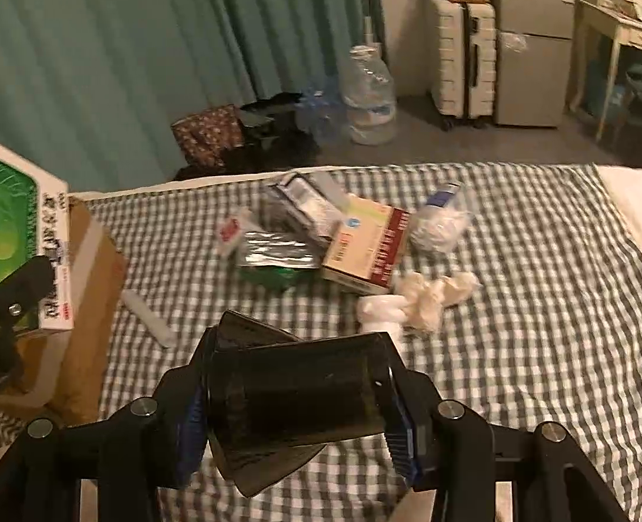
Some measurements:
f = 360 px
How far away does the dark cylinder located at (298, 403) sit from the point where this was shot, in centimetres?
8.5 cm
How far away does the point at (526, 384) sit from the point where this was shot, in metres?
0.293 m
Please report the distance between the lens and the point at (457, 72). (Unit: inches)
51.0 in
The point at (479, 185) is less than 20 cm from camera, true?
no
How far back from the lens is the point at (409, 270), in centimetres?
39.7 cm
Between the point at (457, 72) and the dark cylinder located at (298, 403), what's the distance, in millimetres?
1575 mm
